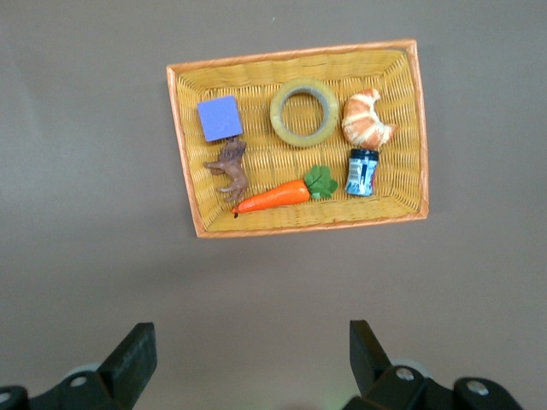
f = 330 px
### If one were laid flat on top of the other, which could completely hide the other from above, the tape or the purple cube at (x=219, y=115)?
the tape

### If the purple cube at (x=219, y=115) were packed so it is in the same image column as the croissant, would that mean pushing it left?
no

### If both sat the same distance from one lamp, which of the purple cube at (x=219, y=115) or the yellow woven tray at (x=385, y=66) would cast the larger shadow?
the yellow woven tray

### Suppose the image were accidentally flipped top-to-bottom. On which side of centre would the croissant then be, left or right?
right

### Which would leave less of the scene visible when the robot holds it up to its camera, the yellow woven tray at (x=385, y=66) or the tape?
the yellow woven tray

